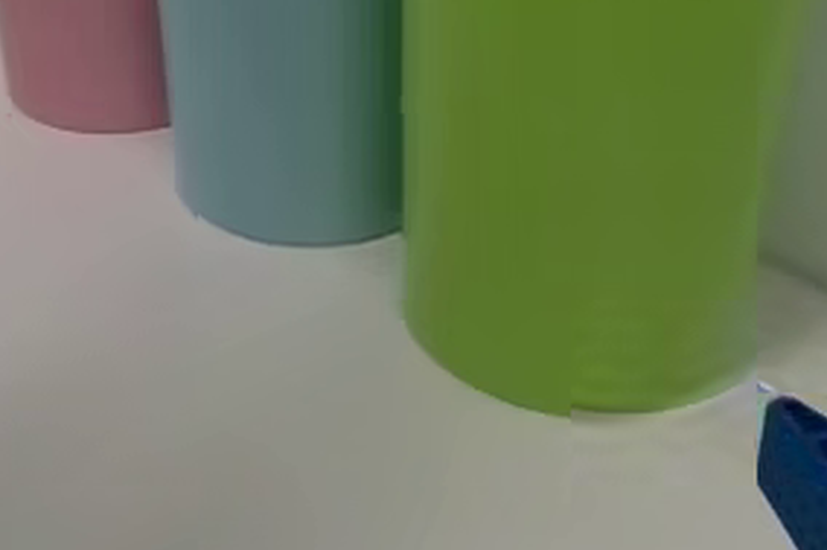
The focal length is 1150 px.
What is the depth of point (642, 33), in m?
0.383
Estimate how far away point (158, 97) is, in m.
0.665
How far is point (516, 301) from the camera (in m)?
0.451
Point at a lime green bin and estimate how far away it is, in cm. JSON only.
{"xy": [601, 33], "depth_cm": 38.5}
